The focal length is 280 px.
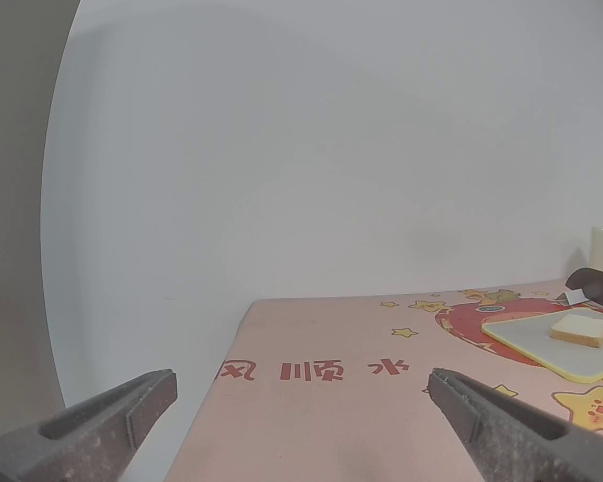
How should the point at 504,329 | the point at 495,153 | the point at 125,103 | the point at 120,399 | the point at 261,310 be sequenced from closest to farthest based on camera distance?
1. the point at 120,399
2. the point at 504,329
3. the point at 261,310
4. the point at 125,103
5. the point at 495,153

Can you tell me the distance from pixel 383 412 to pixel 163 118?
69.9 cm

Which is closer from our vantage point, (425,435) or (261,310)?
(425,435)

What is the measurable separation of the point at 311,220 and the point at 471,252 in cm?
41.3

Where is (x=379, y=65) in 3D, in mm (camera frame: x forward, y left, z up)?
(611, -197, 442)

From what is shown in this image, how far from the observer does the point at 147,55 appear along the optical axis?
575mm

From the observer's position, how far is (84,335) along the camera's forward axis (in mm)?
576

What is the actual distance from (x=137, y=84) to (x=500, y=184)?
0.97 metres

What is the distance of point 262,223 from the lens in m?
0.60

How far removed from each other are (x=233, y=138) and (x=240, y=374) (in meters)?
0.50

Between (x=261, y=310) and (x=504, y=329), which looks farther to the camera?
(x=261, y=310)

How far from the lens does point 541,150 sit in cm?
64.2

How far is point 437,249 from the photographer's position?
0.63m

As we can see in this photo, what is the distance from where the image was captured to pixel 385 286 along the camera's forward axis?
61.9cm

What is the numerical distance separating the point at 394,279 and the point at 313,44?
1.998 ft

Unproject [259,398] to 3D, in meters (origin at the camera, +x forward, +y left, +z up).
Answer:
(0.222, 0.037, -0.139)

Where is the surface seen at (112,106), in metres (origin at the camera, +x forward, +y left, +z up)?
(0.571, 0.476, 0.342)

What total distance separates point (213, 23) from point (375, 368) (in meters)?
0.82

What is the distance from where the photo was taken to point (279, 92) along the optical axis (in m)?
0.60

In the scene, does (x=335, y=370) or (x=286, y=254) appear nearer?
(x=335, y=370)

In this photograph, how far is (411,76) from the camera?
61.5 centimetres

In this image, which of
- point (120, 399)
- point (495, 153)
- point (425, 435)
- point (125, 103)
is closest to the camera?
point (120, 399)

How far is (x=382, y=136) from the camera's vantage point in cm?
61.5
